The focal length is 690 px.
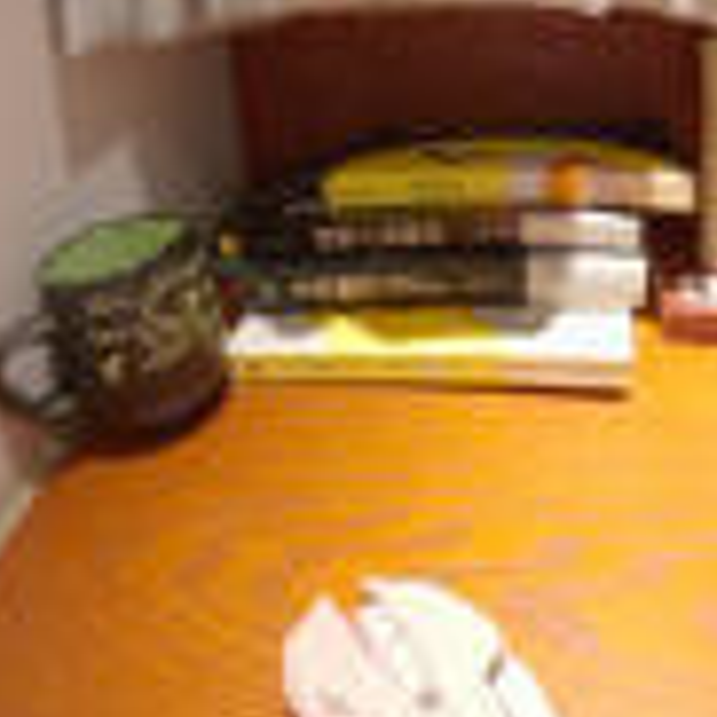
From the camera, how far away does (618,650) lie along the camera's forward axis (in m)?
0.21

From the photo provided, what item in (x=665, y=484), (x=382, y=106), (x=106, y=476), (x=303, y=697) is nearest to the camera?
(x=303, y=697)

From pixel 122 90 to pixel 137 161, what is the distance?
0.05 meters

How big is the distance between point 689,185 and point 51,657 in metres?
0.38

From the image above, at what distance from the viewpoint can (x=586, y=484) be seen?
0.28 meters

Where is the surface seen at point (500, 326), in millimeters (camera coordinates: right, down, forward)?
(71, -17, 348)

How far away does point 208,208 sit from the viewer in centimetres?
50.8

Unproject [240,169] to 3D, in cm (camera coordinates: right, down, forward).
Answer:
(-10.0, -15.7, 54.8)

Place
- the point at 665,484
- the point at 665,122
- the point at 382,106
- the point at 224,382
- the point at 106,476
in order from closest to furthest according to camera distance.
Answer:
1. the point at 665,484
2. the point at 106,476
3. the point at 224,382
4. the point at 665,122
5. the point at 382,106

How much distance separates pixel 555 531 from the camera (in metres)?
0.26

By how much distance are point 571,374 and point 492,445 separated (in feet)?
0.18

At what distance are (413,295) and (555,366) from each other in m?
0.09

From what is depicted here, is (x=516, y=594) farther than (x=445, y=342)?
No

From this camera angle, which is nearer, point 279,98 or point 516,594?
point 516,594

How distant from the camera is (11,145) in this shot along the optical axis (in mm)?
302

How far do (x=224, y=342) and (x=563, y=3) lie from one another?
0.23m

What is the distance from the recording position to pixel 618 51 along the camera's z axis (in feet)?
1.42

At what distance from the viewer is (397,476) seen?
30.0cm

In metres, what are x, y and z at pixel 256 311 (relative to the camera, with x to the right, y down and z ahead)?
(-0.059, -0.028, 0.392)

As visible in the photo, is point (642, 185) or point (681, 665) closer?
point (681, 665)

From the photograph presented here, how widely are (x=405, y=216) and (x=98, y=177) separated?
0.18 m

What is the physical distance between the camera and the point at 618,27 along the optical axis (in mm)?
424

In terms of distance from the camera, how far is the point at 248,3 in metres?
0.30
